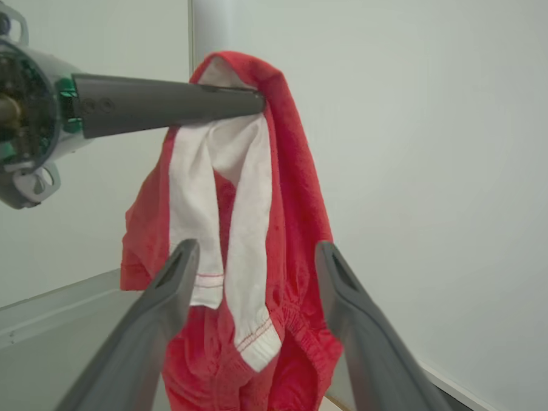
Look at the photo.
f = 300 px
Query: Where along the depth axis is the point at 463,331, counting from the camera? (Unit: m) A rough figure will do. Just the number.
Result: 0.57
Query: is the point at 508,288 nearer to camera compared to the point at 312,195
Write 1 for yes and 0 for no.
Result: 0
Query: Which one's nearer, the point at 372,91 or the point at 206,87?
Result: point at 206,87
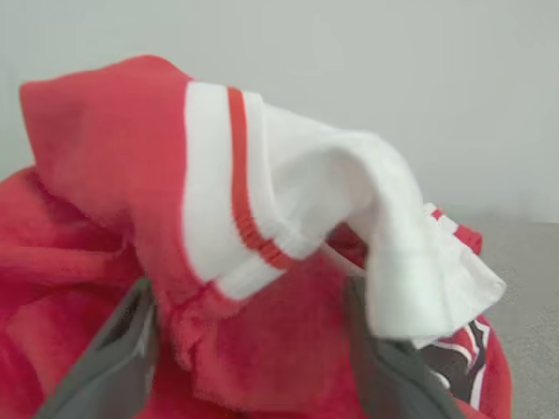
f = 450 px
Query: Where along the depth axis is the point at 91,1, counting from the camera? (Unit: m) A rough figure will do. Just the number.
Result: 0.32
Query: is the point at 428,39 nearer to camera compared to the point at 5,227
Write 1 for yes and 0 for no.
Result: 0
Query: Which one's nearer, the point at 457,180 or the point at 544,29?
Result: point at 544,29
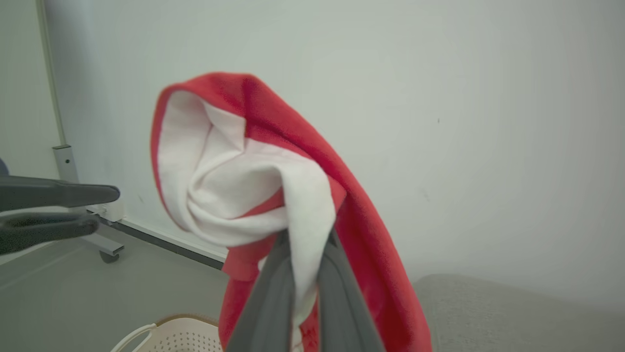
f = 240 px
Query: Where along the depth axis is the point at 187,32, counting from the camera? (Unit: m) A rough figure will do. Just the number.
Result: 0.60
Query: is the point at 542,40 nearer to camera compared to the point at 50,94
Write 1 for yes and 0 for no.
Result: 1
